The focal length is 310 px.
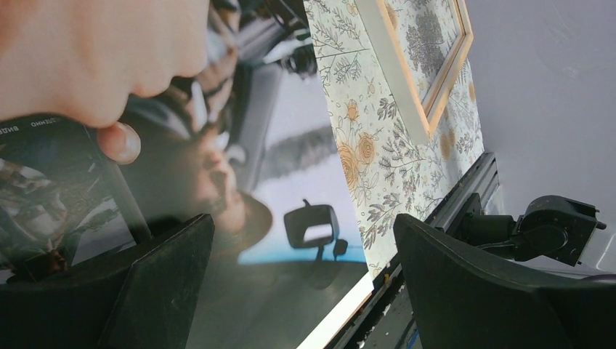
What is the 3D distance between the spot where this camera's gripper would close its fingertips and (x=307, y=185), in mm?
74

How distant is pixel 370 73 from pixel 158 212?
24.3cm

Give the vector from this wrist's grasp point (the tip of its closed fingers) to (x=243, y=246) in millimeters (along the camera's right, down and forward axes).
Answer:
(-35, 20, 29)

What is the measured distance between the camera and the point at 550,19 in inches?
22.13

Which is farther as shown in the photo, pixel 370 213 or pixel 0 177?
pixel 370 213

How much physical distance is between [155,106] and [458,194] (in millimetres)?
457

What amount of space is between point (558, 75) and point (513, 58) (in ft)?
0.272

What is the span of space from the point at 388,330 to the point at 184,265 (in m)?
0.248

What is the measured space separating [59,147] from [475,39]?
732 mm

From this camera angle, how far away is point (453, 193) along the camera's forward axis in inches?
18.44

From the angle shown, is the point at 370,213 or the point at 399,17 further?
the point at 399,17

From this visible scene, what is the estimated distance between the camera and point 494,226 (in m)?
0.431

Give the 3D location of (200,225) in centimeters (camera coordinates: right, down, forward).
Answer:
(-4.5, 1.9, 12.9)

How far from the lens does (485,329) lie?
75 mm

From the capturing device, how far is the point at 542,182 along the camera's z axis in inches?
26.06

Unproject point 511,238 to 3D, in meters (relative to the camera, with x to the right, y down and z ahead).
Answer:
(0.267, 0.081, 0.410)

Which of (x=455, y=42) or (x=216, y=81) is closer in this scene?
(x=216, y=81)

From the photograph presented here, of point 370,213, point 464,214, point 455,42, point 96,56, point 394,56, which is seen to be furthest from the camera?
point 455,42

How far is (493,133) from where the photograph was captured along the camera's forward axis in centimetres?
68.3

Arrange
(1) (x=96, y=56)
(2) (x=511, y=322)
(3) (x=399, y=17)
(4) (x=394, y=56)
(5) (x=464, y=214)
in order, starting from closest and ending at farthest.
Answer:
1. (2) (x=511, y=322)
2. (1) (x=96, y=56)
3. (4) (x=394, y=56)
4. (3) (x=399, y=17)
5. (5) (x=464, y=214)

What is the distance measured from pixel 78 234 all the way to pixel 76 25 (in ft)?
0.281

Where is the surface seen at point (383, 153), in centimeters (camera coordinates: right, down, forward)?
(7.6, -2.5, 31.9)

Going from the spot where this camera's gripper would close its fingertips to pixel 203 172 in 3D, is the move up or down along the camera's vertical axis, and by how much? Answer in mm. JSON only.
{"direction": "up", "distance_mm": 21}

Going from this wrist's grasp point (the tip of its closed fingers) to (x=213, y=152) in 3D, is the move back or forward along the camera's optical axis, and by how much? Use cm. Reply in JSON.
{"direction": "forward", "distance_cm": 2.0}

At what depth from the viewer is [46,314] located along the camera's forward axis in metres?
0.053

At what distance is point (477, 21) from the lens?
626mm

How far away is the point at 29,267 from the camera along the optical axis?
0.363 feet
